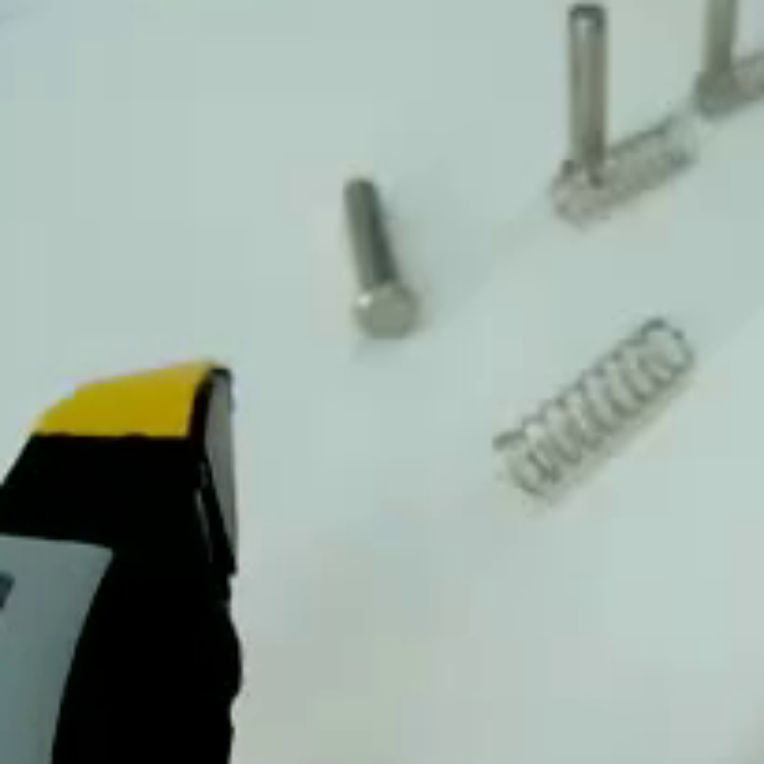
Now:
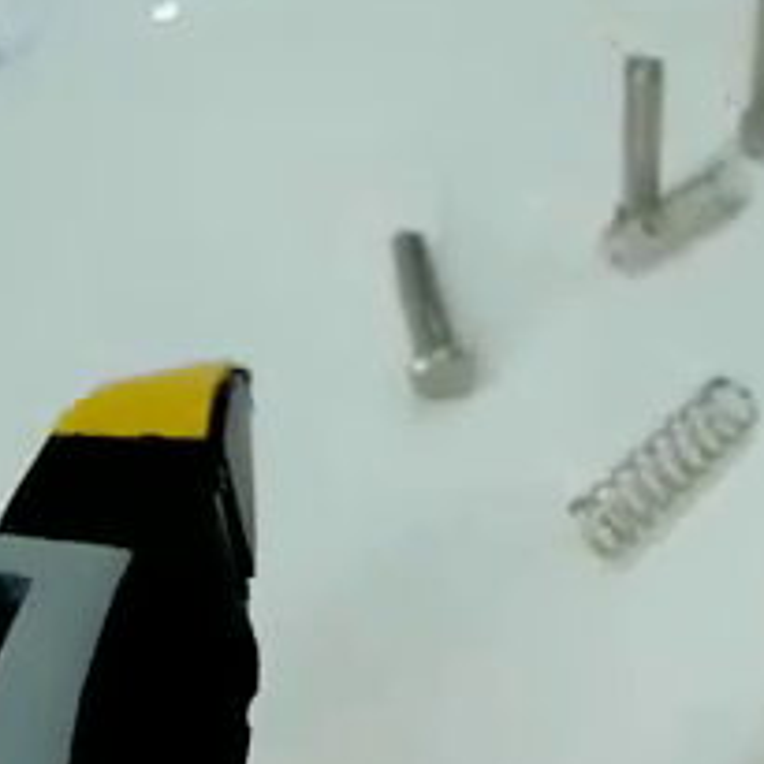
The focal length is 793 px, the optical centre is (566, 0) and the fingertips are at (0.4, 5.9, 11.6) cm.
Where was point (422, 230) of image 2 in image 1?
[373, 178]
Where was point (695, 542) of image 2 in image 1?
[629, 484]
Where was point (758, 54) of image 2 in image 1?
[711, 14]
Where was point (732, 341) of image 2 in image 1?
[679, 290]
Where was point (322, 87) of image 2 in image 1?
[287, 53]
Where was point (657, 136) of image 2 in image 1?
[603, 87]
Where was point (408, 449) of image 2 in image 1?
[352, 386]
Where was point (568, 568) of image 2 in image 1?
[502, 507]
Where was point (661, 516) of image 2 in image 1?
[589, 455]
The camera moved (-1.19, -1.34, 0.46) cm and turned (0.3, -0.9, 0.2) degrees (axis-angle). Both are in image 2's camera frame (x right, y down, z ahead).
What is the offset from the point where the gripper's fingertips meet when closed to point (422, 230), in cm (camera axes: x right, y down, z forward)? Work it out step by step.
Match in image 1: (373, 178)
Lens distortion: small
Without the rotation = (373, 178) rotated by (-0.3, 0.9, -0.2) degrees = (387, 182)
Disparity in y = 182 - 230 = -48 px
Pixels from centre = 182 - 0 = 182 px
Depth = (focal length · move down - pixels from centre · move ahead) / disparity = (793 · (-1.34) - 182 · 0.46) / (-48) = (-1062.62 - 83.72) / (-48) = -1146.34 / (-48) = 23.9 cm
Right of the camera ≈ -4.5 cm
Down from the camera ≈ 7.2 cm
Offset = (right, down, depth) - fingertips = (-4.5, 7.2, 23.9) - (0.4, 5.9, 11.6) = (-4.9, 1.3, 12.3) cm
Would the fingertips close on that exact spot? no
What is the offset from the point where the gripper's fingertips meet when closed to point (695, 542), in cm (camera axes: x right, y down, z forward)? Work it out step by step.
Match in image 1: (629, 484)
Lens distortion: too large to triangulate
Estimated depth ≈ 14.2 cm
Right of the camera ≈ 2.8 cm
Down from the camera ≈ 11.8 cm
Offset = (right, down, depth) - fingertips = (2.8, 11.8, 14.2) - (0.4, 5.9, 11.6) = (2.4, 5.9, 2.6) cm
Would the fingertips close on that exact spot? no
